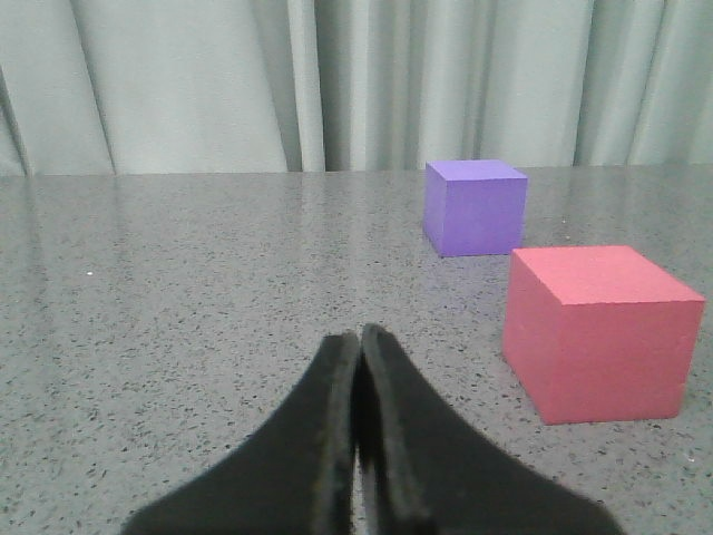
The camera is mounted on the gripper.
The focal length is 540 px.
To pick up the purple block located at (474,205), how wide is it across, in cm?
8 centimeters
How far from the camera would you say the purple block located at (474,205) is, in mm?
396 millimeters
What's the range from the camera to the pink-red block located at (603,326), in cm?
22 centimeters
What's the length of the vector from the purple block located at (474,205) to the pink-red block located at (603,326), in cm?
19 centimeters
